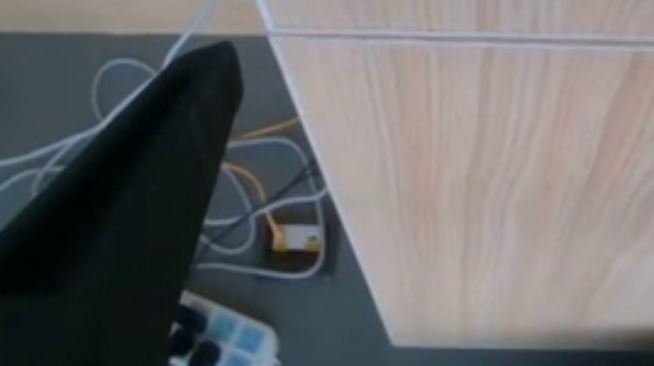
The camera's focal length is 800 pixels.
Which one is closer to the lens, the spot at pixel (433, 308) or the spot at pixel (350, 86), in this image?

The spot at pixel (350, 86).

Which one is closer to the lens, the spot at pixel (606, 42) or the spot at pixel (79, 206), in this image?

The spot at pixel (79, 206).

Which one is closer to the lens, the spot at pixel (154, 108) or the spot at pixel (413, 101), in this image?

The spot at pixel (154, 108).

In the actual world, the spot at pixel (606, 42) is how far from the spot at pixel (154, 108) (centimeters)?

26.4 cm.

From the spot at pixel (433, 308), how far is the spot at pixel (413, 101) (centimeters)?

42.1 cm.

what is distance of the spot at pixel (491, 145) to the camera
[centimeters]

43.6 cm.

